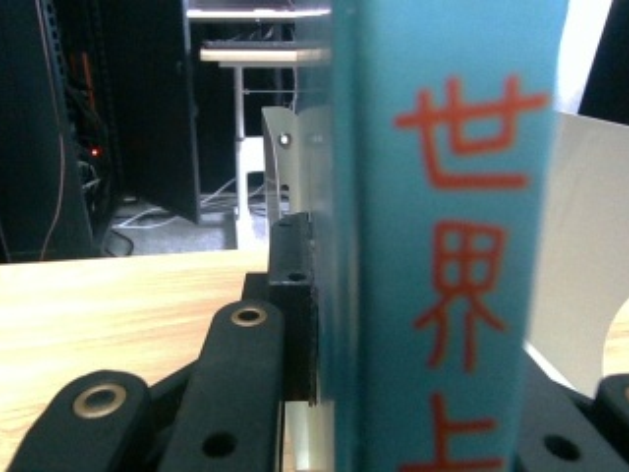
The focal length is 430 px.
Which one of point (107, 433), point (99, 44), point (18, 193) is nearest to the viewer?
point (107, 433)

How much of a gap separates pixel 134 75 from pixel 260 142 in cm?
54.9

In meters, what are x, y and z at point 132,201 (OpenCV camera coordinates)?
(-0.886, -0.168, 2.030)

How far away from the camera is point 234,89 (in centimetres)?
168.3

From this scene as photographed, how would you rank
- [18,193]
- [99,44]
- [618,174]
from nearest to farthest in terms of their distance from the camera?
[618,174], [18,193], [99,44]

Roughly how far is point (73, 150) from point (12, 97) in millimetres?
203

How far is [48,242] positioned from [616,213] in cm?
142.1

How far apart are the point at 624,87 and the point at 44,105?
1.655m

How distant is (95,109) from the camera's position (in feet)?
5.686

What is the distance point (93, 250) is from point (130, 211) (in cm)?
57.2

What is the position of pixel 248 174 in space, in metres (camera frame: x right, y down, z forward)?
(-0.316, -0.295, 2.025)

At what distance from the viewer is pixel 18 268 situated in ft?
1.319

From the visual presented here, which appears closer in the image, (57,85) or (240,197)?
(57,85)

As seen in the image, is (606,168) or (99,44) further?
(99,44)

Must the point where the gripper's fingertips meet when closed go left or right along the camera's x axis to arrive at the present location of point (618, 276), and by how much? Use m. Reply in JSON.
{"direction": "right", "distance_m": 0.179}

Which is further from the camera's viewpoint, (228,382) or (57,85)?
(57,85)

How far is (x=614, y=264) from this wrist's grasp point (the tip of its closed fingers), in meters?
0.235

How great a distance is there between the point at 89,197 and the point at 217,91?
687 millimetres

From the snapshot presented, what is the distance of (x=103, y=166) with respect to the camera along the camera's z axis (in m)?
1.721

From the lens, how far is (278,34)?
1.707 m

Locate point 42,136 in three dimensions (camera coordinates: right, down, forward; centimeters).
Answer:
(-77.2, -28.2, 116.2)

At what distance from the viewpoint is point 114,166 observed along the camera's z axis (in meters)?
1.842

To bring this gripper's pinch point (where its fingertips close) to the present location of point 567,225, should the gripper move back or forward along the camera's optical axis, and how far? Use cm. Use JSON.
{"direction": "forward", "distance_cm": 18.6}

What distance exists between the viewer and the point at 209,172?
75.01 inches

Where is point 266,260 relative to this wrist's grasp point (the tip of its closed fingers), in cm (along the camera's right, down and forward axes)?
(-5.3, 1.8, 32.5)

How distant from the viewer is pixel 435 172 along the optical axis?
0.039m

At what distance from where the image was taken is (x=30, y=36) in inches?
41.73
